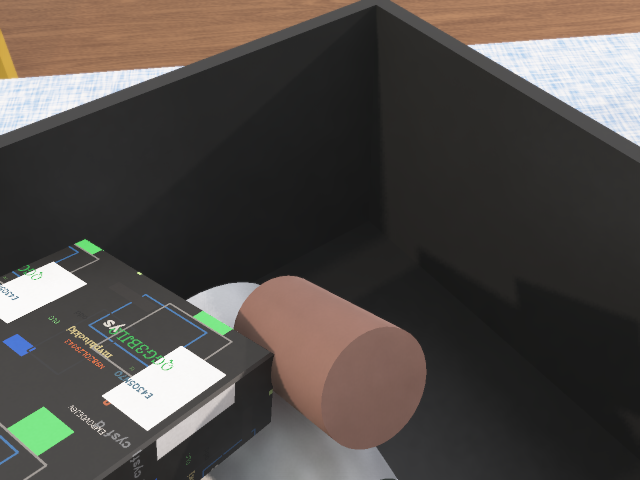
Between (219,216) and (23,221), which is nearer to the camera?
(23,221)

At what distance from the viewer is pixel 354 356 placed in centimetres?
18.1

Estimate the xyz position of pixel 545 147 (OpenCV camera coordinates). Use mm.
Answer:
(75, -31, 245)

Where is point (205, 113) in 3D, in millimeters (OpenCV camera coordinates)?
(-42, -46, 268)

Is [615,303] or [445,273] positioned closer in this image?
[615,303]

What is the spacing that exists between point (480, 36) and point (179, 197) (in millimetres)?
1578

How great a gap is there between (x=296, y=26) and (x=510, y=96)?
0.085 meters

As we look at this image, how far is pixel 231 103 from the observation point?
0.272m

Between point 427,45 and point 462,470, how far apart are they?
0.522 feet

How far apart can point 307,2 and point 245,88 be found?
168.6cm

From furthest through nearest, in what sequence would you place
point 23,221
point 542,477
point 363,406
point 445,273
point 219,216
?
point 445,273 → point 219,216 → point 542,477 → point 23,221 → point 363,406

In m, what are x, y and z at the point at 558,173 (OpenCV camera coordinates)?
(0.080, -0.022, 0.245)

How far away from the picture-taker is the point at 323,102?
301mm

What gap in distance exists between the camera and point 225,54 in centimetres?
26.3

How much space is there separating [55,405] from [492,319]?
197 millimetres

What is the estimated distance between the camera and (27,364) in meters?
0.186

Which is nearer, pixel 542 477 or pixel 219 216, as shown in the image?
pixel 542 477

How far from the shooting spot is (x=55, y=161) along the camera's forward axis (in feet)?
0.794

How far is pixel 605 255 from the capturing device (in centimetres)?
24.3

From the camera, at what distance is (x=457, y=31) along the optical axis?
5.731ft

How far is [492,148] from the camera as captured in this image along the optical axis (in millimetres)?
267

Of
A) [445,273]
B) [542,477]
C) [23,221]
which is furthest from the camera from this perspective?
[445,273]

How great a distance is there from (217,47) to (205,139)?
1.516 metres
